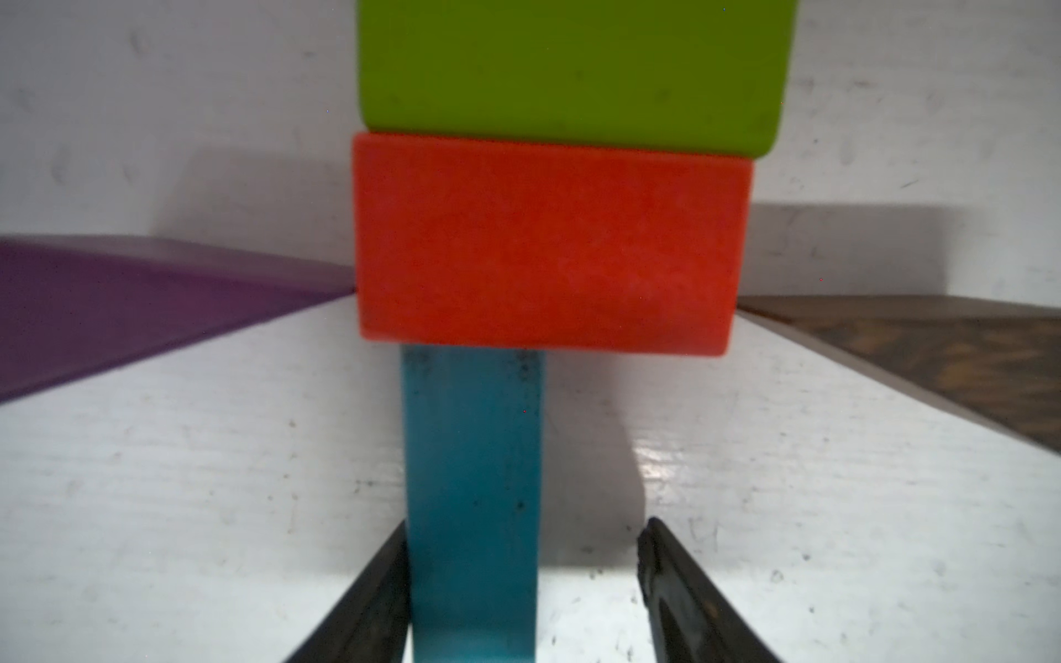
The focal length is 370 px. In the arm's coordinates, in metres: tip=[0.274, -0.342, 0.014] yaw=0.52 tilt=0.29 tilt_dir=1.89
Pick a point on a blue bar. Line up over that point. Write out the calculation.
Blue bar: pixel (470, 470)
Where the gripper would land: (528, 534)
Offset right in the image ≈ -0.013 m
Offset up in the image ≈ 0.025 m
Image right, in the arm's axes = (cos(yaw), sin(yaw)) = (cos(0.52), sin(0.52)) = (0.868, 0.497)
Image up, in the arm's axes = (-sin(yaw), cos(yaw)) = (-0.497, 0.868)
Move = offset right × image right + offset up × image up = -0.013 × (0.868, 0.497) + 0.025 × (-0.497, 0.868) = (-0.024, 0.015) m
Target = tip + move = (0.274, -0.342) + (-0.024, 0.015) = (0.250, -0.327) m
Length of the move = √((-0.024)² + 0.015²) = 0.028 m
Lined up before moving (within 0.02 m)? 0.028 ≥ 0.02, so no
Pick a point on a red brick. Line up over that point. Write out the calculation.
Red brick: pixel (546, 246)
Where the gripper would land: (528, 534)
Offset right in the image ≈ 0.001 m
Offset up in the image ≈ 0.068 m
Image right, in the arm's axes = (cos(yaw), sin(yaw)) = (cos(0.52), sin(0.52)) = (0.868, 0.497)
Image up, in the arm's axes = (-sin(yaw), cos(yaw)) = (-0.497, 0.868)
Move = offset right × image right + offset up × image up = 0.001 × (0.868, 0.497) + 0.068 × (-0.497, 0.868) = (-0.033, 0.060) m
Target = tip + move = (0.274, -0.342) + (-0.033, 0.060) = (0.241, -0.282) m
Length of the move = √((-0.033)² + 0.060²) = 0.068 m
Lined up before moving (within 0.02 m)? 0.068 ≥ 0.02, so no
